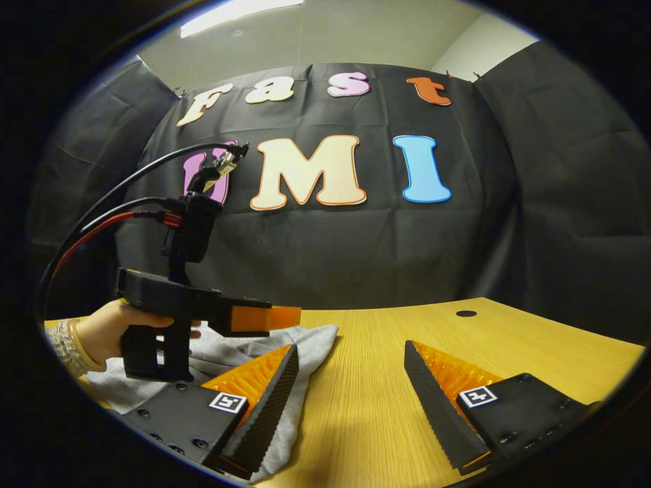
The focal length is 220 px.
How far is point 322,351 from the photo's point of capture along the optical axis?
31.3 cm

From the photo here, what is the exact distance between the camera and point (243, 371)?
0.325 feet

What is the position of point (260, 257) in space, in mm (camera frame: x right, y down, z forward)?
(-218, 51, 701)

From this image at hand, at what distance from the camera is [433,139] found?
642mm

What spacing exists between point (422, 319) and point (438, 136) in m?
0.719

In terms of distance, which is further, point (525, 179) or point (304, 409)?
point (525, 179)

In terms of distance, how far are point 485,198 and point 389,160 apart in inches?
14.88

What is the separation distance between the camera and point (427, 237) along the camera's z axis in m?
0.625

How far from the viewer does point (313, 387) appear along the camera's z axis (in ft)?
0.740

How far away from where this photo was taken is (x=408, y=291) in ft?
2.050

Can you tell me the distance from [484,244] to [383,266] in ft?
1.212

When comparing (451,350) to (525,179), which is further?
(525,179)

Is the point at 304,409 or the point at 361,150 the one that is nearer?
the point at 304,409

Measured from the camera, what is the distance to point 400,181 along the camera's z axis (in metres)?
0.649

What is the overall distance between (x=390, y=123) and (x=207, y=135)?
2.592 feet

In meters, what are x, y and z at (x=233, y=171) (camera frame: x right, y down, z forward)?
(-0.355, -0.311, 0.733)

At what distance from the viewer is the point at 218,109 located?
77.1cm
